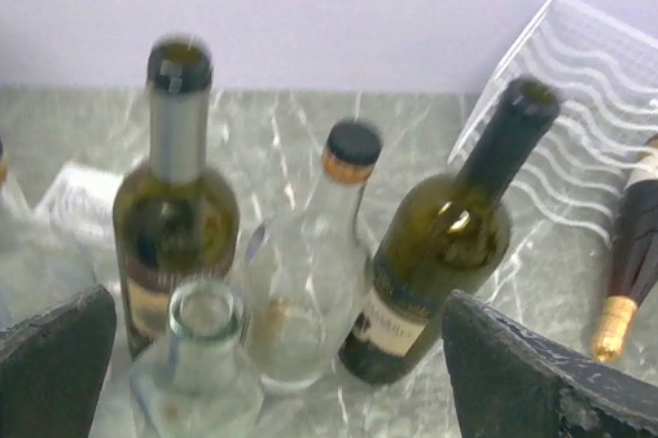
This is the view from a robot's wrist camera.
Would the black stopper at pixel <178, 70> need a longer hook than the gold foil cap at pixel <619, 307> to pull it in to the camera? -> no
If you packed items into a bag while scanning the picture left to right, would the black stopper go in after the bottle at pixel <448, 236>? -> no
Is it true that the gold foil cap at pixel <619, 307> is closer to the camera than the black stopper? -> no
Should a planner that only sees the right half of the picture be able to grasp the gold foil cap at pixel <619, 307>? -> yes
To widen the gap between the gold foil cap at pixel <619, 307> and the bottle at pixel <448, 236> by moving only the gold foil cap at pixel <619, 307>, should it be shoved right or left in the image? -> right
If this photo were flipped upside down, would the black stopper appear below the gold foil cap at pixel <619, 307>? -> yes
